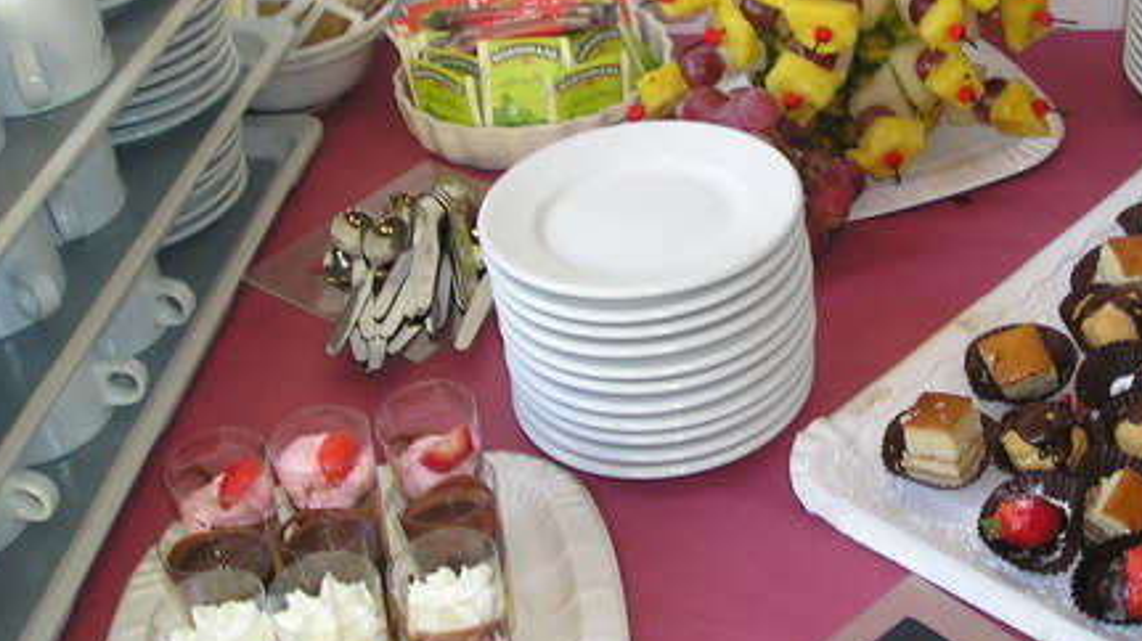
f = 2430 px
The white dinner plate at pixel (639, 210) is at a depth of 46.9 in.
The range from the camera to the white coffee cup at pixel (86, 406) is 47.2 in.
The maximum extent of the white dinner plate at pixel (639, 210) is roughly 6.2 in.
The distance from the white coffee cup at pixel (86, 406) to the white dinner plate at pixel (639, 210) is 11.4 in.
